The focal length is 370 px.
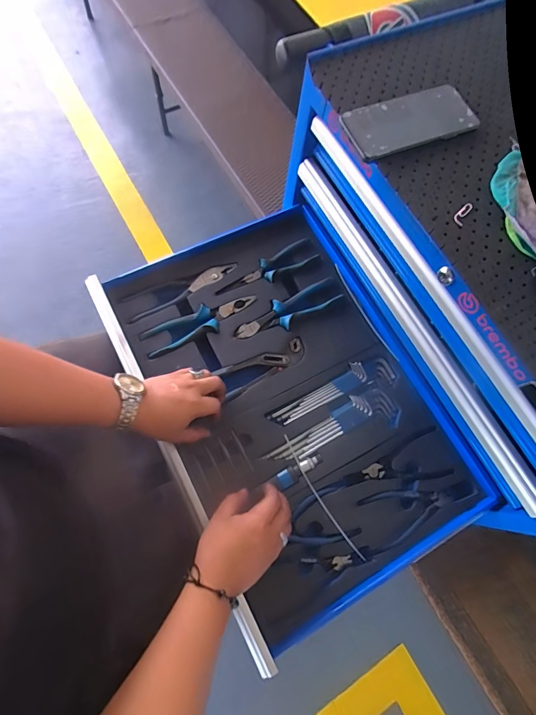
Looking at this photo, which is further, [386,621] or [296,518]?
[386,621]

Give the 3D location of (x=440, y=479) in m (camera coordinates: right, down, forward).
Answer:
(0.266, 0.188, 0.563)

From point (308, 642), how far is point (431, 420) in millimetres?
999

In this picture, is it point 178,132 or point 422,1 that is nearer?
point 422,1

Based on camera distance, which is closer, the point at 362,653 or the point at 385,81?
the point at 385,81

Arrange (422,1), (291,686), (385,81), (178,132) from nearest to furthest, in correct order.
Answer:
(385,81) < (422,1) < (291,686) < (178,132)

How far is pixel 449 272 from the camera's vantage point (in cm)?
41.5

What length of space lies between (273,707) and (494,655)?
67.7 centimetres

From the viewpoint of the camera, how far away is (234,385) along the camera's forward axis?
58.3cm

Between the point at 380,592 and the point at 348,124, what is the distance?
1.308 meters

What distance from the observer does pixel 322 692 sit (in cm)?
106.8

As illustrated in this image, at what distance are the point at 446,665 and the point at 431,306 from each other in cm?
121.7

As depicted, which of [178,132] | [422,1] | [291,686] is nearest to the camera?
[422,1]

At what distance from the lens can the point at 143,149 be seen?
68.33 inches

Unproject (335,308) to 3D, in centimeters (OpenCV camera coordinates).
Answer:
(11.6, -8.4, 62.7)

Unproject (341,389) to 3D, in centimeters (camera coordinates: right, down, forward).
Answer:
(12.1, 5.3, 59.9)

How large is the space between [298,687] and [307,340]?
3.659ft

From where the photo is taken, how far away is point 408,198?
0.424m

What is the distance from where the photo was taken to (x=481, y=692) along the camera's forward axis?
3.569 ft

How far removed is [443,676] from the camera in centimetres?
112.7

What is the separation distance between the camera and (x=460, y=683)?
1111 mm

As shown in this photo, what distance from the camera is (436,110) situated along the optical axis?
447mm

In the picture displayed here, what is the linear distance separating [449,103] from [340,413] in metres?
0.438
